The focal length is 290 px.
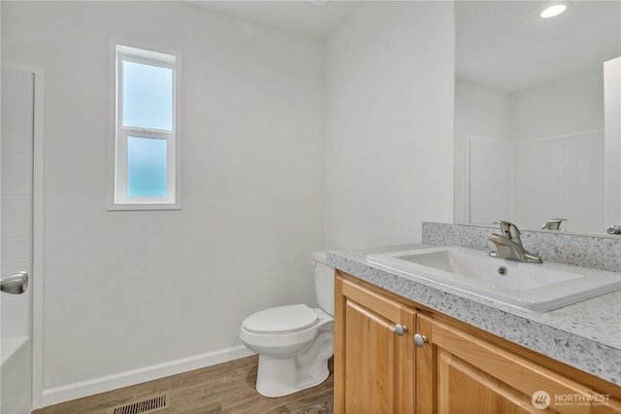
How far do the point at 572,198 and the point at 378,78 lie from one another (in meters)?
1.24

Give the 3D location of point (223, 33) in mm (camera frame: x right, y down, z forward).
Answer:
(-616, -1229, 2078)

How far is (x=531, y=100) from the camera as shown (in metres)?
1.13

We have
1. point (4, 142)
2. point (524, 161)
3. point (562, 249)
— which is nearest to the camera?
point (562, 249)

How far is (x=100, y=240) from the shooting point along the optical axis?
177 cm

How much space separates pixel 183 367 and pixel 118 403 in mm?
383

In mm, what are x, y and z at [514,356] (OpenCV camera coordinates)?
(404, 295, 579)

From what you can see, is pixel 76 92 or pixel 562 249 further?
pixel 76 92

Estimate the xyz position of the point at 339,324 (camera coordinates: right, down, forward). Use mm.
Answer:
(112, 458, 1146)

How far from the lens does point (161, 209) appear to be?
6.26 ft

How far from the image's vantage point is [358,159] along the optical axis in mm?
2035

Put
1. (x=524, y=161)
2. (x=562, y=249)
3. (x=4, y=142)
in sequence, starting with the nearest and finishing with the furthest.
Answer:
1. (x=562, y=249)
2. (x=524, y=161)
3. (x=4, y=142)

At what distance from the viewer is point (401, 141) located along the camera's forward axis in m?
1.68

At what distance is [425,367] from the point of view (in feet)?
2.49

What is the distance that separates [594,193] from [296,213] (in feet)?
5.66

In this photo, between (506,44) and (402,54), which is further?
(402,54)

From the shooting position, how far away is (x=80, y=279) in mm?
1726

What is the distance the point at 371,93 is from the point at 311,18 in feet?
2.51

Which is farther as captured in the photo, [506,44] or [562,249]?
[506,44]

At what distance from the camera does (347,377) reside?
108cm

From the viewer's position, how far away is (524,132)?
3.79 ft

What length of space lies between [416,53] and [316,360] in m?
1.92

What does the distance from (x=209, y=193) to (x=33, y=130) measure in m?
0.98
